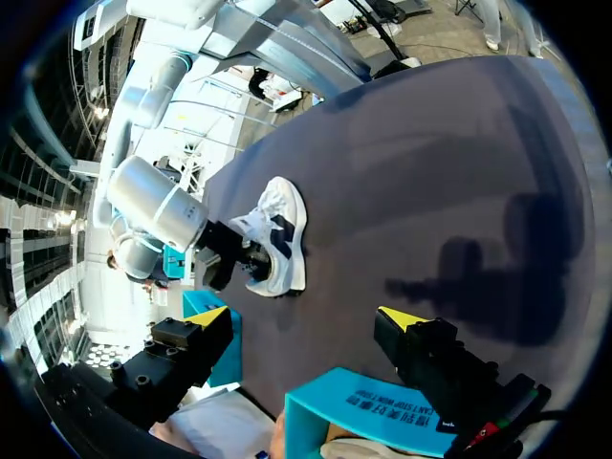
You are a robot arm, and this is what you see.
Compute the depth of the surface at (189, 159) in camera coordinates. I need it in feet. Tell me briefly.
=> Close to 13.1 feet.
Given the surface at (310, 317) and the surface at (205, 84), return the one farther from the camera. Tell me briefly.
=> The surface at (205, 84) sits farther back.
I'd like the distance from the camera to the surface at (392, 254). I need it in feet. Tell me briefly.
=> It's roughly 1.0 feet from the lens.
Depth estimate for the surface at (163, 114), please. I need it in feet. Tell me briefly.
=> 1.4 feet from the camera.
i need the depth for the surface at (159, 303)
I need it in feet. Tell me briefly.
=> 17.2 feet from the camera.
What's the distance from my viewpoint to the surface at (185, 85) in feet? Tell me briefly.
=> 7.3 feet from the camera.
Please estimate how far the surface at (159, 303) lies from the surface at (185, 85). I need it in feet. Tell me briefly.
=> I'd say 20.9 feet.
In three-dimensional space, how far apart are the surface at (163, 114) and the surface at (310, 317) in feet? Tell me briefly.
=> About 2.3 feet.
